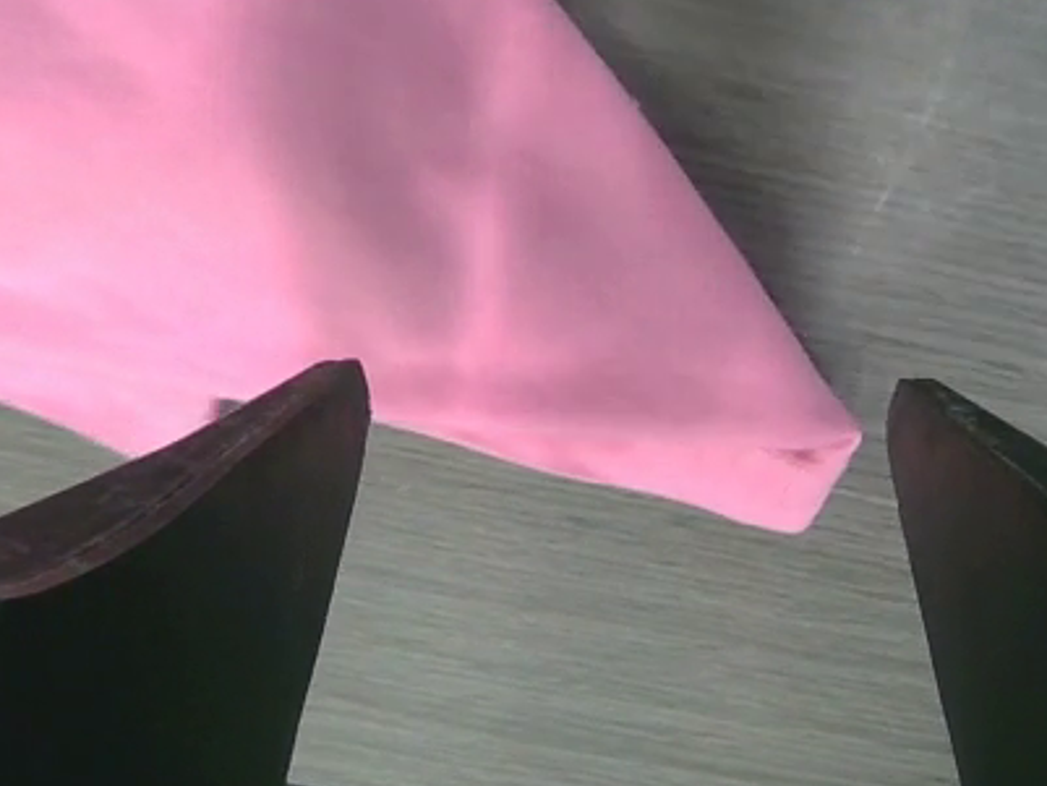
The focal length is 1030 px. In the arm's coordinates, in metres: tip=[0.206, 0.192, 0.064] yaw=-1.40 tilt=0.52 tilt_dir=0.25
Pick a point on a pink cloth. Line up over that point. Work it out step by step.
Pink cloth: pixel (194, 103)
Spot straight below the gripper: (636, 294)
Error right in the picture ≈ -0.069 m
Error up in the picture ≈ 0.037 m
Picture right, in the arm's axes = (cos(yaw), sin(yaw)) = (cos(-1.40), sin(-1.40)) = (0.170, -0.985)
Picture up, in the arm's axes = (-sin(yaw), cos(yaw)) = (0.985, 0.170)
Move = error right × picture right + error up × picture up = -0.069 × (0.170, -0.985) + 0.037 × (0.985, 0.170) = (0.025, 0.074) m
Goal = tip + move = (0.206, 0.192) + (0.025, 0.074) = (0.231, 0.266) m
Distance to move = √(0.025² + 0.074²) = 0.078 m
Lined up before moving (within 0.02 m)? 0.078 ≥ 0.02, so no
